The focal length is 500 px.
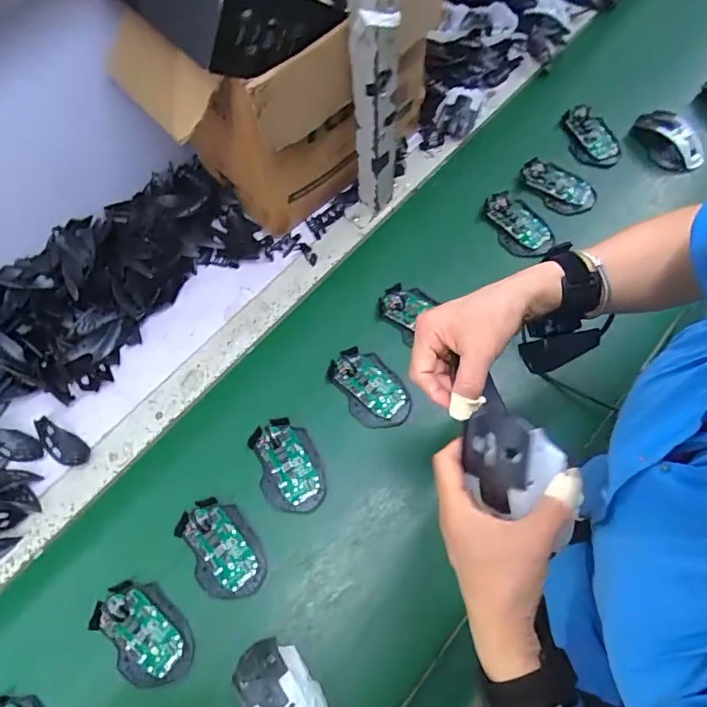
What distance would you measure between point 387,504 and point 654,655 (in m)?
0.378

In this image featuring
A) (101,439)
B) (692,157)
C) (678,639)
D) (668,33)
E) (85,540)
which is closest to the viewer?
(678,639)

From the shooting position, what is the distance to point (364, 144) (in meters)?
0.650

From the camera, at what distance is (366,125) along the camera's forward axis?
612 millimetres

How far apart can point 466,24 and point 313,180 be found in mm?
411

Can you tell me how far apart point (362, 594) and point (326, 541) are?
2.66 inches

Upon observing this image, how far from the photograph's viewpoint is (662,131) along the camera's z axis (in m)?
0.756

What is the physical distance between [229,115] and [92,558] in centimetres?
51.9

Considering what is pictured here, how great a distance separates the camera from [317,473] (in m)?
0.590

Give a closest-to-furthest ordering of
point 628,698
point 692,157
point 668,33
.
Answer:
point 628,698 → point 692,157 → point 668,33

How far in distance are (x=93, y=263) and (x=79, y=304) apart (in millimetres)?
57

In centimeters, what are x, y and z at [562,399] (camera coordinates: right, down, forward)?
(25.8, 5.8, 61.4)

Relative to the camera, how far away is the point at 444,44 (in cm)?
82.7

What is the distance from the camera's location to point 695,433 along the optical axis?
0.776ft

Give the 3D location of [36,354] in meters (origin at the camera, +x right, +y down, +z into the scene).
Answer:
(-0.409, 0.002, 0.655)

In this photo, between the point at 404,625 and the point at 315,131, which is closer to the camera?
the point at 404,625

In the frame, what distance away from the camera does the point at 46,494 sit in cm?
60.0

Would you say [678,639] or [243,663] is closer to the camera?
[678,639]

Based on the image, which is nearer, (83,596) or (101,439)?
(83,596)

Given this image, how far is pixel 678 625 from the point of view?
20.4 cm

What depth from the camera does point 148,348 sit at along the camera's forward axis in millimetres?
673

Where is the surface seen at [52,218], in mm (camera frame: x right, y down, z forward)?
(-590, -264, 1000)

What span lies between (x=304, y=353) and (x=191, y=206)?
270 mm
